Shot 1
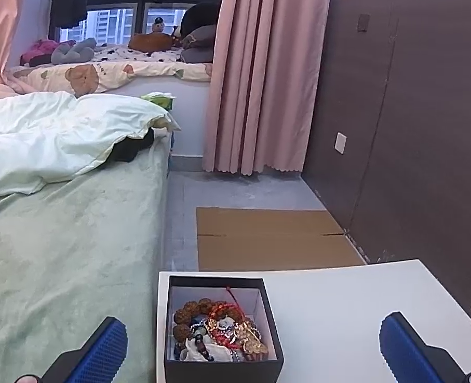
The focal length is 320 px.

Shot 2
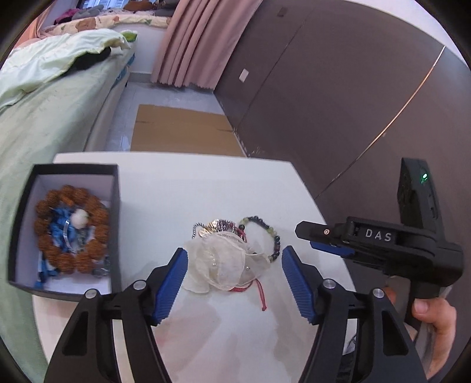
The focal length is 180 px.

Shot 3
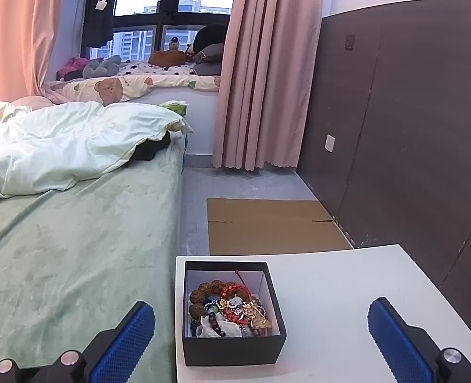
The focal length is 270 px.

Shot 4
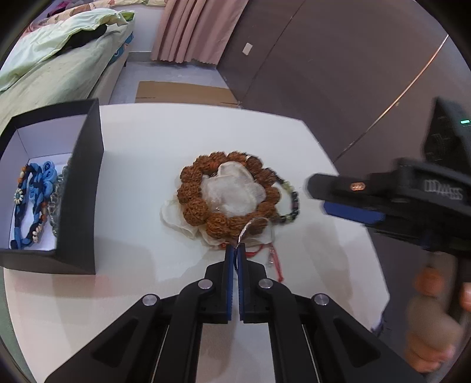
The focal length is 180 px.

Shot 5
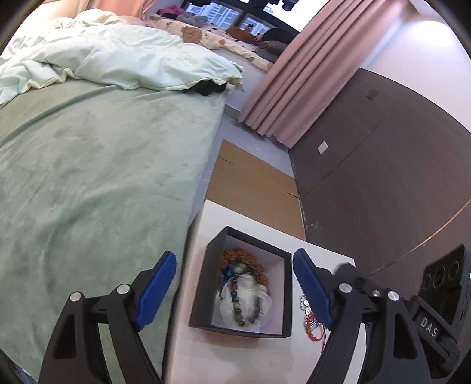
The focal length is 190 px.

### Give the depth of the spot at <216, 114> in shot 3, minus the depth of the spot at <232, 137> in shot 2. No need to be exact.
59 centimetres

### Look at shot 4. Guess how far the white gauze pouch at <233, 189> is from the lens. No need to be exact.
about 14 centimetres

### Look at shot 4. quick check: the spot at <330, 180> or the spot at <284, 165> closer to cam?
the spot at <330, 180>

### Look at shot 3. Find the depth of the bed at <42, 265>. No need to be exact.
about 35 centimetres

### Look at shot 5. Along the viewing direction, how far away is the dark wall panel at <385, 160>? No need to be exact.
about 75 centimetres

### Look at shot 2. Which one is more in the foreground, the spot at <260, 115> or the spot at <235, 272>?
the spot at <235, 272>

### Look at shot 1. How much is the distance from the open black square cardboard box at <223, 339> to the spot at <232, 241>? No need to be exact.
about 102 centimetres

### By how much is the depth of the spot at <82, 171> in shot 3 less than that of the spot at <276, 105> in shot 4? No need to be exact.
20 centimetres

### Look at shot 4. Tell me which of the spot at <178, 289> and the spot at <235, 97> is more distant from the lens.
the spot at <235, 97>

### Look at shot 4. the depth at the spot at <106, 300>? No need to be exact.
about 9 centimetres

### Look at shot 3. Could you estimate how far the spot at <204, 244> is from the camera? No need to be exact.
about 117 centimetres

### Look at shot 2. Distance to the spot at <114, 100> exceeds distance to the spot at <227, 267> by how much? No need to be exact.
about 46 centimetres

